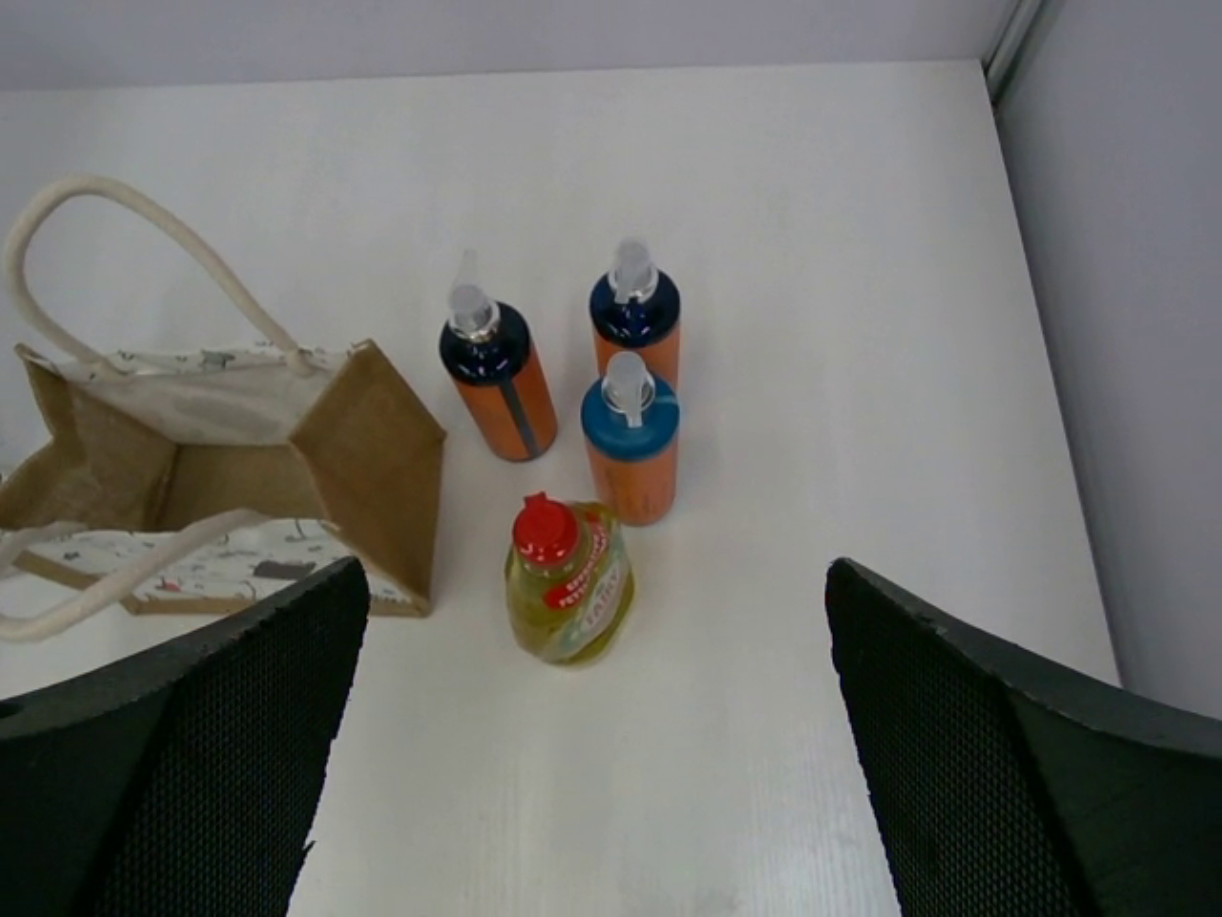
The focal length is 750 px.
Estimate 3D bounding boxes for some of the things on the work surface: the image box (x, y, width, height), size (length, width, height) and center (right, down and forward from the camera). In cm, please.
1. bottle with red cap: [506, 493, 128, 172]; [7.5, 4.5, 20.1]; [-1.9, 7.8, 41.5] cm
2. orange bottle: [439, 250, 119, 210]; [5.2, 5.0, 17.6]; [-6.9, -4.7, 48.2] cm

